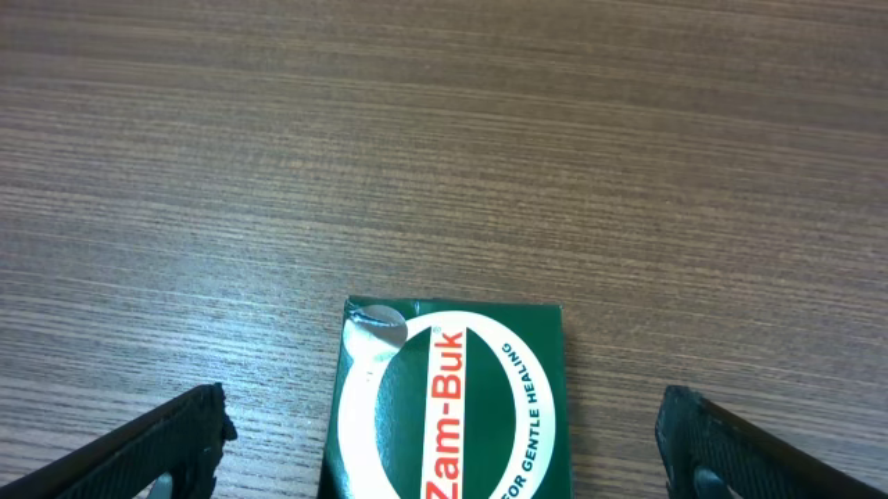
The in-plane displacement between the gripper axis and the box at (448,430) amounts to 2 millimetres to the right and 18 millimetres down.
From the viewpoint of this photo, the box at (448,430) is 113 millimetres away.
